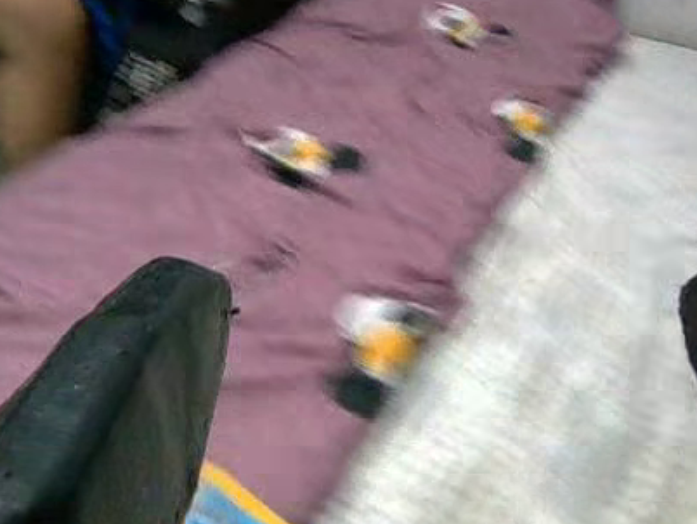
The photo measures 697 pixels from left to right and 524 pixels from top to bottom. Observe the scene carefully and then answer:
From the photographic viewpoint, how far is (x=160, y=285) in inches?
3.49

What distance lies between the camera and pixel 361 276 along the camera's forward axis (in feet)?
2.003

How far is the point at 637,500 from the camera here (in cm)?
46.7

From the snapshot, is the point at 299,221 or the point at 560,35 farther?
the point at 560,35

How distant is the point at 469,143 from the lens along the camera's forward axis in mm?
815

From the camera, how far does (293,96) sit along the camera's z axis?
88.8cm

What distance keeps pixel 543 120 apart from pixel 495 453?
515mm

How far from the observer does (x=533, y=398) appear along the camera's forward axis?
539 mm

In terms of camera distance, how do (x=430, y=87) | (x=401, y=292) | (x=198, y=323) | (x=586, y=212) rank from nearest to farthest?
(x=198, y=323) < (x=401, y=292) < (x=586, y=212) < (x=430, y=87)

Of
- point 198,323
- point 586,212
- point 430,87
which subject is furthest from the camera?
point 430,87

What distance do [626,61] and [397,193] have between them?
582 mm

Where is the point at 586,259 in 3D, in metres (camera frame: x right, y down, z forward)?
(0.235, -0.002, 0.680)

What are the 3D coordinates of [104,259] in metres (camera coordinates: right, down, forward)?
(-0.209, -0.002, 0.632)

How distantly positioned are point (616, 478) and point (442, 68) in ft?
2.050

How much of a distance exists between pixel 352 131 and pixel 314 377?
0.388m

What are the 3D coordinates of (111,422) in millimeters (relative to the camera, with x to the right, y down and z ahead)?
(-21, 14, 65)

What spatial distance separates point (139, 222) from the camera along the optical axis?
2.228ft

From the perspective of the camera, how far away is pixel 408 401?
0.535 m

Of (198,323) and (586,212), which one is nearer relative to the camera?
(198,323)

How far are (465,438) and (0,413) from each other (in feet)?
1.547

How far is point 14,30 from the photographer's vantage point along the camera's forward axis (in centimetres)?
98.5

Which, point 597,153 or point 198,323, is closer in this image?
point 198,323

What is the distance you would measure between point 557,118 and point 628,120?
0.330 ft
